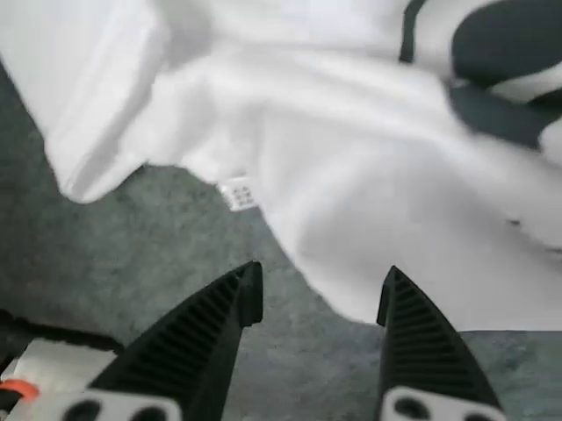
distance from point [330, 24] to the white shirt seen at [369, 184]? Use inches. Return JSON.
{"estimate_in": 2.2}
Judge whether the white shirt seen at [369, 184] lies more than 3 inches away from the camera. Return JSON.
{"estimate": true}
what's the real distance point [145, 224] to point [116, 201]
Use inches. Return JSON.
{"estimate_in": 0.6}
